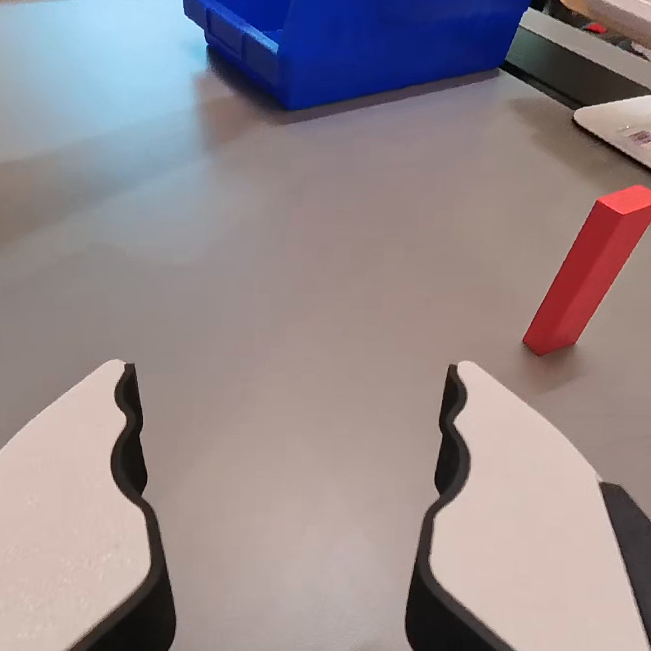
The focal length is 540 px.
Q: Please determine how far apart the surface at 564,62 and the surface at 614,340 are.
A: It comes to 44.9 centimeters.
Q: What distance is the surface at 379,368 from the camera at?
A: 29.4 centimeters or so.
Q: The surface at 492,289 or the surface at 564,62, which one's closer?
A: The surface at 492,289 is closer to the camera.
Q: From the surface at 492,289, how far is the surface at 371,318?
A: Looks like 8.6 centimeters.
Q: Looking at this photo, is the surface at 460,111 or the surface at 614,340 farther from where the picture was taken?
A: The surface at 460,111 is further away.
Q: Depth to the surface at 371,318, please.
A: Close to 32.3 centimeters.
